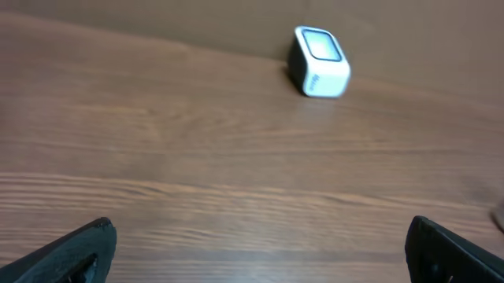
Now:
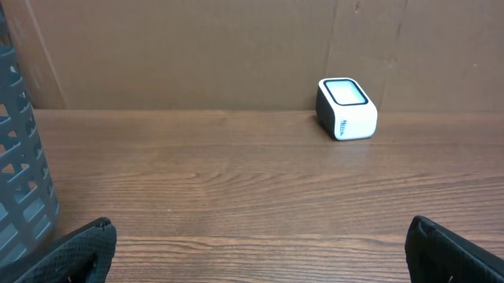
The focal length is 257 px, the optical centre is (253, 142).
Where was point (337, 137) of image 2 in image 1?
[306, 92]
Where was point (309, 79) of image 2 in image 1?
[285, 26]
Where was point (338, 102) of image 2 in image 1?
[313, 55]
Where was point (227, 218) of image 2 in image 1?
[185, 164]
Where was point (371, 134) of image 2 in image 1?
[339, 94]
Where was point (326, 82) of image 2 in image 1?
[304, 32]
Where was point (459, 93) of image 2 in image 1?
[420, 69]
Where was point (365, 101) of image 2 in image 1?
[340, 59]
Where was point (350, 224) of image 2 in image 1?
[313, 181]
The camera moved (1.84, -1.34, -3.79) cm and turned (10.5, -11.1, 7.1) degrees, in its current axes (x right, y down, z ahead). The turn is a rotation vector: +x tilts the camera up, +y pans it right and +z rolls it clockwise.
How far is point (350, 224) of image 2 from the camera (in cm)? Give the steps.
In image 1: (313, 181)
Lens distortion: small
Corrected for the turn = (313, 181) rotated by (-10.5, 11.1, -7.1) degrees = (381, 224)
Shift in x = 381 - 350 = 31 px
Pixels from centre = 381 - 253 = 128 px
Depth = (focal length * move right - pixels from centre * move ahead) / shift = (257 * 1.84 - 128 * (-3.79)) / 31 = (472.88 - (-485.12)) / 31 = 958 / 31 = 30.9 cm
